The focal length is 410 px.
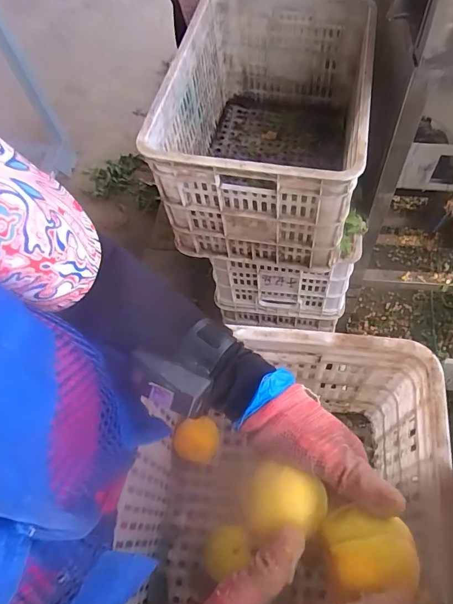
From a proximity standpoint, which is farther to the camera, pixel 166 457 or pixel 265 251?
pixel 265 251

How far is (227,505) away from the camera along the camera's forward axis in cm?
62.6

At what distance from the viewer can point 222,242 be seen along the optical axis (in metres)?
0.847

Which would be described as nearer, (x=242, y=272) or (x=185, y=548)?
(x=185, y=548)

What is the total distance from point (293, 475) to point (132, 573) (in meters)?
0.137

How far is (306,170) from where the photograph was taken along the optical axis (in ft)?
1.974

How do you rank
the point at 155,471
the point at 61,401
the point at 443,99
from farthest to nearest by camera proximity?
the point at 443,99 → the point at 155,471 → the point at 61,401

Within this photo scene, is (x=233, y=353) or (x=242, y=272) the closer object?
(x=233, y=353)

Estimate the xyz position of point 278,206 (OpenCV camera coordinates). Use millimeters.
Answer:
(94, -162, 698)

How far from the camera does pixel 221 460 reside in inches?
26.19

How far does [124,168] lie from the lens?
6.745 feet

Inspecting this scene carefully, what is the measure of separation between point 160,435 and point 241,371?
8.6cm

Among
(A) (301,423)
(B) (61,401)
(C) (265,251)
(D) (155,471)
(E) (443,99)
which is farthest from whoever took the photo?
(C) (265,251)

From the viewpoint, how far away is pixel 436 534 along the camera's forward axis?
371 mm

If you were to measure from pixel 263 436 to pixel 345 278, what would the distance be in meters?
0.658

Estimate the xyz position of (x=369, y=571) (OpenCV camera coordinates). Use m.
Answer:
(0.093, 0.173, 0.253)

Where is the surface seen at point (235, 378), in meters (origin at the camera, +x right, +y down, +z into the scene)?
(0.010, 0.064, 0.341)

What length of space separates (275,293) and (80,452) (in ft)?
2.640

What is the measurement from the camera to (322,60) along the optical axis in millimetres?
959

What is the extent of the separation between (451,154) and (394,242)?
1.422ft

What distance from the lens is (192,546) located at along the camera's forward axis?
1.973 ft

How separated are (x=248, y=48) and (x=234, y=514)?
988 millimetres

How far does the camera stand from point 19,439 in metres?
0.223
